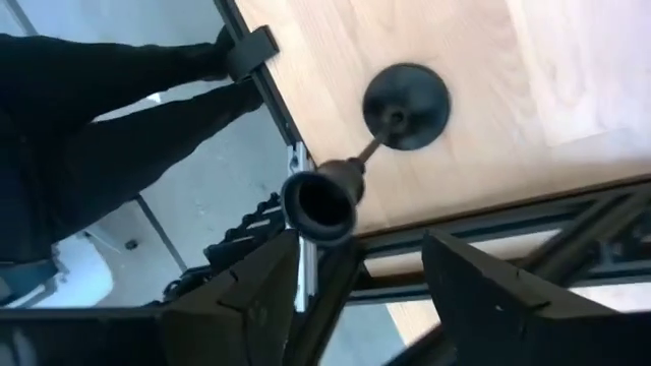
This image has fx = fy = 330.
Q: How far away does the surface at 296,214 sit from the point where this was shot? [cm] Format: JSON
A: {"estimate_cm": 14}
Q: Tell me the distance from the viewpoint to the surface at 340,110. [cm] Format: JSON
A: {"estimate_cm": 29}
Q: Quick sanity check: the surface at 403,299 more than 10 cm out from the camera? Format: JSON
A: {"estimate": true}
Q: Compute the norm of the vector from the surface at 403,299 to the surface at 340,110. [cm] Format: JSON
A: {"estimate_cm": 20}
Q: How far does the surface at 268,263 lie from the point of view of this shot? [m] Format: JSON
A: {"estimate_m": 0.08}
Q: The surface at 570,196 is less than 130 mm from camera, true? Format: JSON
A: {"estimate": false}
